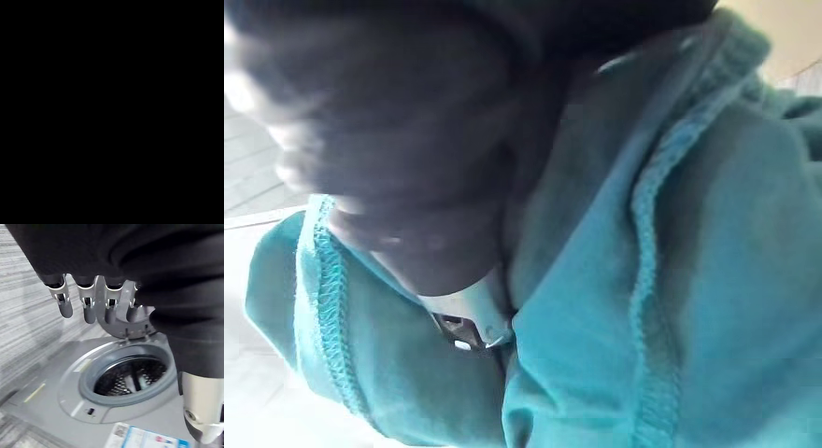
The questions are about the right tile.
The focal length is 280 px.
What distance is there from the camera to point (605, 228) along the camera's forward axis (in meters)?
0.063

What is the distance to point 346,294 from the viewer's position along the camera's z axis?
8.2 cm

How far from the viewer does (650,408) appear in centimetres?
6.7

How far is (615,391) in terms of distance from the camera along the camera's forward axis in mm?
70

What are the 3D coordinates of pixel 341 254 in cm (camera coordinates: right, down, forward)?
(-4.9, 0.6, 8.0)

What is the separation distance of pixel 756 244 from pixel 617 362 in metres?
0.040

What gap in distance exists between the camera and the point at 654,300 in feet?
0.212

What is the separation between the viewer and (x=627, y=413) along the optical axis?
7.1 centimetres

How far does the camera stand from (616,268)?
0.212 feet

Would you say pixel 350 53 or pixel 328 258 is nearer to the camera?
pixel 350 53

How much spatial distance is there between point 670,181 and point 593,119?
0.022 meters

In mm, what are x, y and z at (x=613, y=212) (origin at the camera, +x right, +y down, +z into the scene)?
(21, -5, 62)

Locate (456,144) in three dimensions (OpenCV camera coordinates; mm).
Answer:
(-13, -20, 62)

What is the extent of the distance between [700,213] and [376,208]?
0.072 m

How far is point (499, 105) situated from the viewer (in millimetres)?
58

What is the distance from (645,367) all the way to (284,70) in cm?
9.0

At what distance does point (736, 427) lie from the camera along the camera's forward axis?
2.43 inches

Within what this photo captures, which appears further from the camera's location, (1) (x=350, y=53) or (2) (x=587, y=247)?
(2) (x=587, y=247)

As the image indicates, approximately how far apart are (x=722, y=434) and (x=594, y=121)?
0.250 feet
